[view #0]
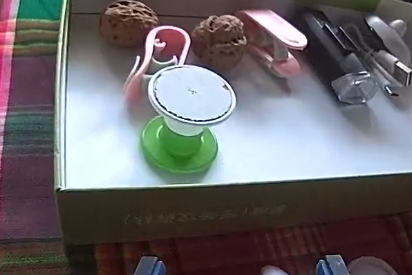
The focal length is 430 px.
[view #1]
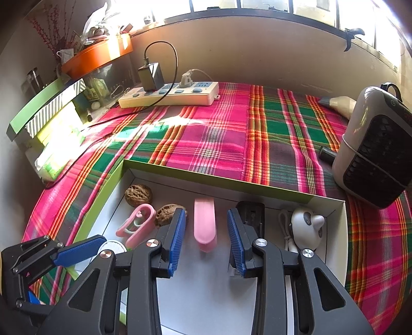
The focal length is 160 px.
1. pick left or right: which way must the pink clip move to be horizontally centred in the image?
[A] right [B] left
A
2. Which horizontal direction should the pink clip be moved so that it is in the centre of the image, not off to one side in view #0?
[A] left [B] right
A
